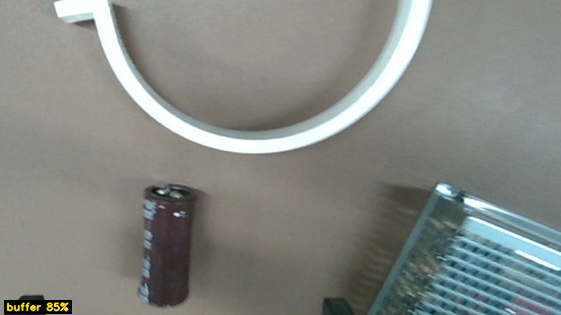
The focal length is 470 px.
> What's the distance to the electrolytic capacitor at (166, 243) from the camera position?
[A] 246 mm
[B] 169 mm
A
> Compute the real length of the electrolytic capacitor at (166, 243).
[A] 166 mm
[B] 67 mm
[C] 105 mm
B
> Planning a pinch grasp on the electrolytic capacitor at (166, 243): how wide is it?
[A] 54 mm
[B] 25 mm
B
